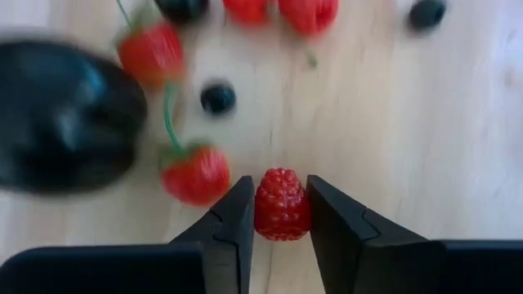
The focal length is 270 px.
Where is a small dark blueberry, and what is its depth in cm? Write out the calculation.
Pixel: (217, 97)
Edge pixels: (218, 80), (218, 116)
Apparent size = 116 − 80 = 36 px
Real size ≈ 1.6 cm
Depth = focal length × real size ÷ apparent size = 270 × 1.6 ÷ 36 = 12.0 cm
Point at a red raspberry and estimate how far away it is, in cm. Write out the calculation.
Pixel: (281, 203)
Edge pixels: (282, 168), (282, 241)
Apparent size = 241 − 168 = 73 px
Real size ≈ 2.7 cm
Depth = focal length × real size ÷ apparent size = 270 × 2.7 ÷ 73 = 10.0 cm
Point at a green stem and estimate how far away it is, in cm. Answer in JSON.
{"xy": [169, 119], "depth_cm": 11.9}
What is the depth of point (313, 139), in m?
0.118
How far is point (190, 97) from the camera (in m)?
0.120
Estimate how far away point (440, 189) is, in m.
0.115
